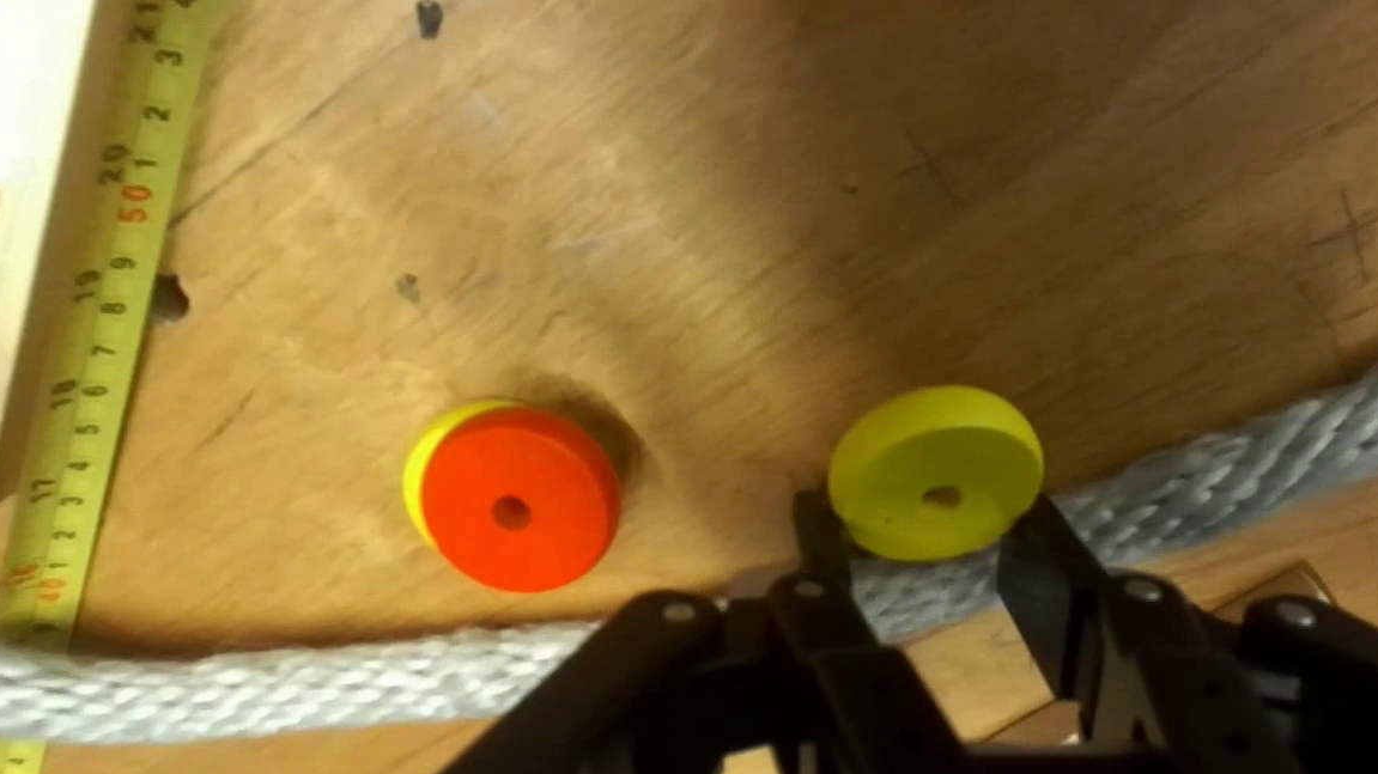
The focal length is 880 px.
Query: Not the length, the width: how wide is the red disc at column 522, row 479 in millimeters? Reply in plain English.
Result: The real width of the red disc at column 522, row 479 is roughly 42 mm.
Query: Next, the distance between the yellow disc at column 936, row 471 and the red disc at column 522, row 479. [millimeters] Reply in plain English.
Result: The real-world distance between the yellow disc at column 936, row 471 and the red disc at column 522, row 479 is approximately 74 mm.
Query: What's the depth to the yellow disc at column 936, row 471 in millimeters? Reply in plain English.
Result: The yellow disc at column 936, row 471 appears at a camera distance of 151 mm.
